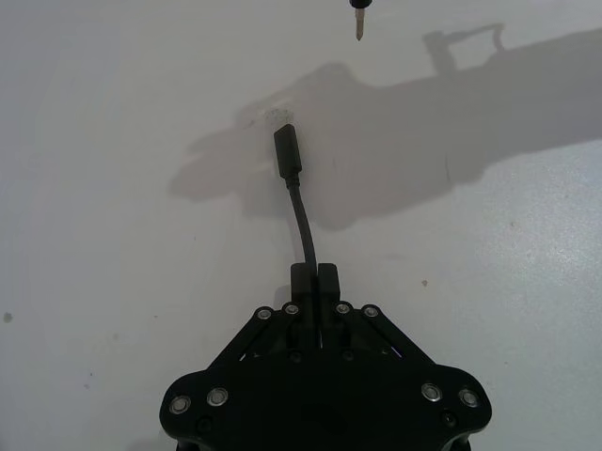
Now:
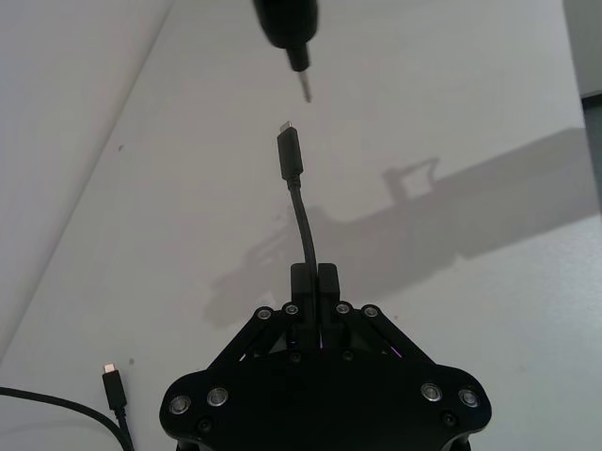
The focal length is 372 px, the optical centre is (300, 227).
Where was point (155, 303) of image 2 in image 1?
[50, 234]
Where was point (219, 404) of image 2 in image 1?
on the gripper
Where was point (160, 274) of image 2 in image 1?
[60, 192]
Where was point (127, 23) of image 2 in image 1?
out of view
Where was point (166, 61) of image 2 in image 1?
out of view
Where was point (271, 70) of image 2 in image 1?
out of view
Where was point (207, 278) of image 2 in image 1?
[135, 204]
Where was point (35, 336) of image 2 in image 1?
out of view
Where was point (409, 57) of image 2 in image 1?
out of view
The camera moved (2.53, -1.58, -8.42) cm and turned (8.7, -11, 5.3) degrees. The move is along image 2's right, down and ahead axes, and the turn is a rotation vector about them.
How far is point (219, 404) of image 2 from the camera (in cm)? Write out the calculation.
In image 1: it moves with the camera, so can't triangulate
Depth ~ 9.6 cm
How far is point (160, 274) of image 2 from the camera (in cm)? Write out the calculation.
In image 1: (60, 192)
Lens distortion: small
With the camera's turn undone = (60, 192) rotated by (-8.7, 11, -5.3) degrees = (151, 266)
Shift in x = 151 - 160 = -9 px, too small to triangulate
Depth ~ 30.6 cm
